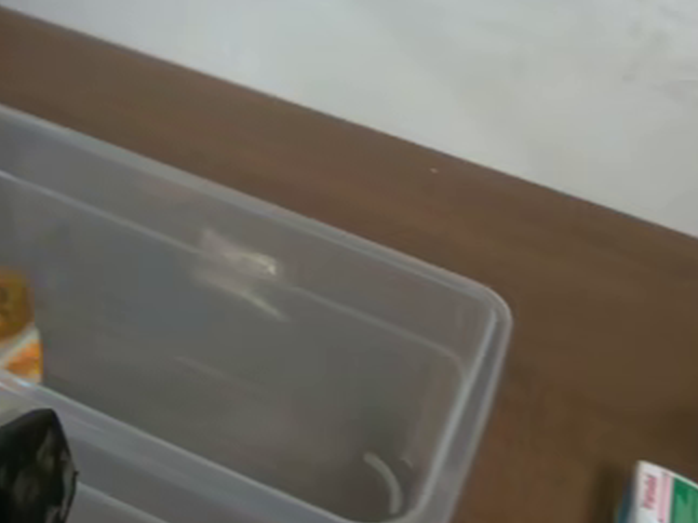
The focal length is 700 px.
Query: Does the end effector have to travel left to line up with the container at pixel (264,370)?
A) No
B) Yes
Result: B
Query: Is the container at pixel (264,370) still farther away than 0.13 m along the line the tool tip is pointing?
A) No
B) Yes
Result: B
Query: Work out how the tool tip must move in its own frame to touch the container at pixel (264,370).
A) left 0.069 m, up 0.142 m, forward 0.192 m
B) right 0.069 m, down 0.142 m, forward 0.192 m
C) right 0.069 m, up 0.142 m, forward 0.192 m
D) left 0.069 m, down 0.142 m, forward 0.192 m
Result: D
